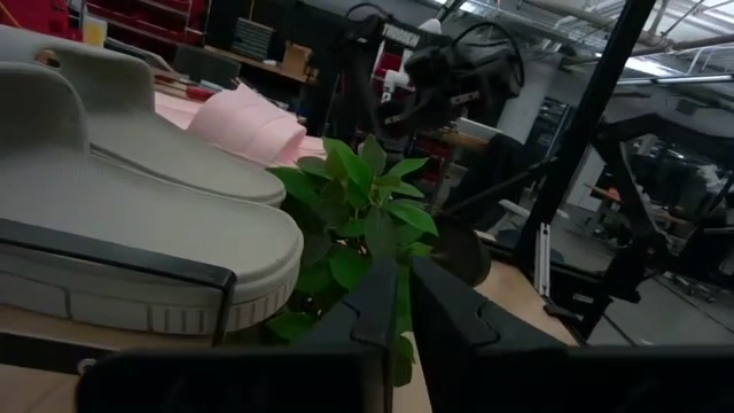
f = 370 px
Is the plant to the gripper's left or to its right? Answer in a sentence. The answer is left.
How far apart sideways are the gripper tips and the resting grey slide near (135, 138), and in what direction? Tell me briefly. Best guess: 172 millimeters left.
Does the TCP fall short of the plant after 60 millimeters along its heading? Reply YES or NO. YES.
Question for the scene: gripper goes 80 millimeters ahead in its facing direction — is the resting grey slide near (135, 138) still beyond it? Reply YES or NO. YES.
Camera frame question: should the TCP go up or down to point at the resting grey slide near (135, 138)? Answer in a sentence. I'd say up.
